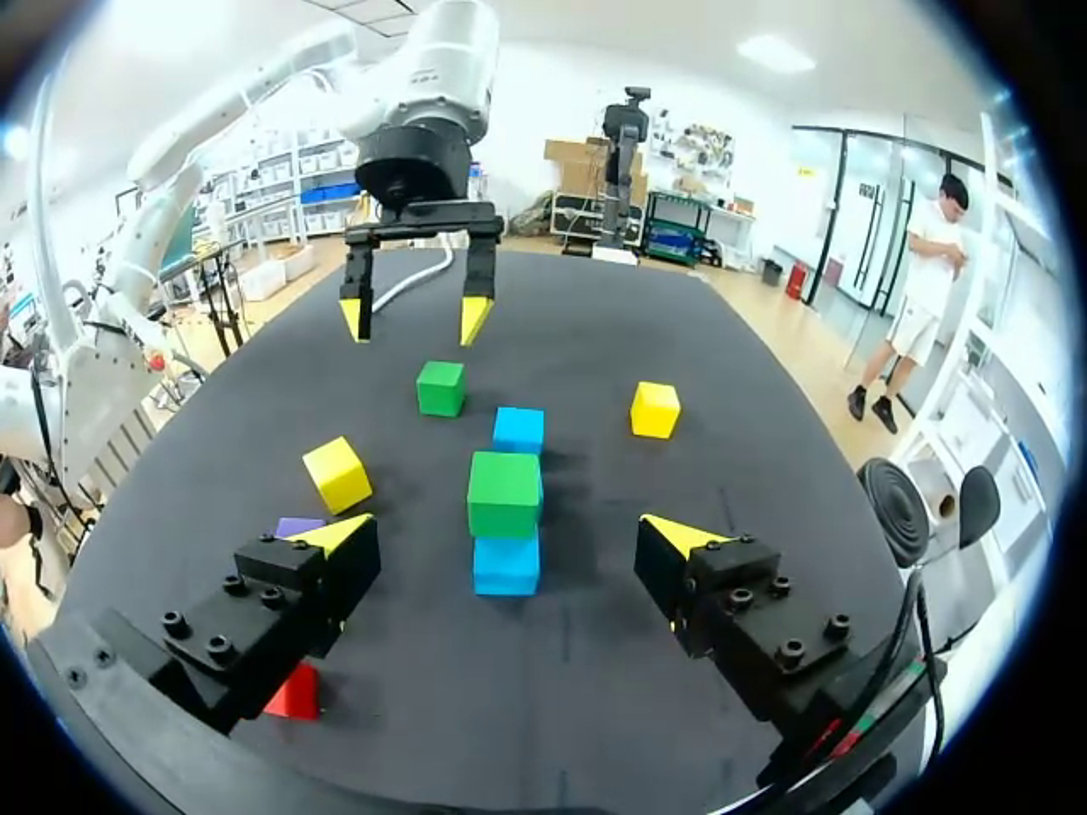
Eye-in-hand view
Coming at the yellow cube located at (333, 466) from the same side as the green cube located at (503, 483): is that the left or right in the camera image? Right.
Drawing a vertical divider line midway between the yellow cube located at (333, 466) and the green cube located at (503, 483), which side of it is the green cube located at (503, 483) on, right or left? Right.
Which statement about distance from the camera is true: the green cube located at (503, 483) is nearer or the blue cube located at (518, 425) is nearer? The green cube is nearer.
